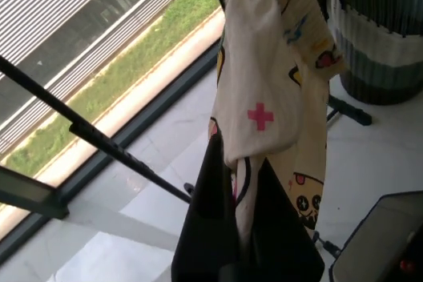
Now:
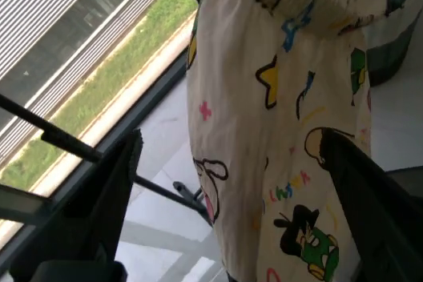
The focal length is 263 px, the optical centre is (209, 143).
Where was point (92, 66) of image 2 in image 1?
[104, 61]
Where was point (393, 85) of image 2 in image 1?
[413, 104]
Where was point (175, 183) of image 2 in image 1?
[186, 185]
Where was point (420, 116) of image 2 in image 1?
out of view
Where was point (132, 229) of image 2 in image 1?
[138, 227]
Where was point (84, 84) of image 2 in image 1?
[95, 78]
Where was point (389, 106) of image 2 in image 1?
[408, 125]
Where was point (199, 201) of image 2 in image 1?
hidden
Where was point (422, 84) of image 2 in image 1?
out of view
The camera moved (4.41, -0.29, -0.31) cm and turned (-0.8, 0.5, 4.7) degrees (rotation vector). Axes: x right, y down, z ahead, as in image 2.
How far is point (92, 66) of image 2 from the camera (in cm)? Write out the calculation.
In image 1: (104, 61)
Lens distortion: small
Corrected for the turn = (104, 61) rotated by (0.8, -0.5, -4.7) degrees = (94, 66)
Parallax in x = 94 − 92 = 2 px, too small to triangulate
Depth by eye ≈ 393.1 cm
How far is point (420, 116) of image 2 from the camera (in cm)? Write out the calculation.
In image 1: out of view, so can't triangulate
Depth by eye ≈ 84.1 cm
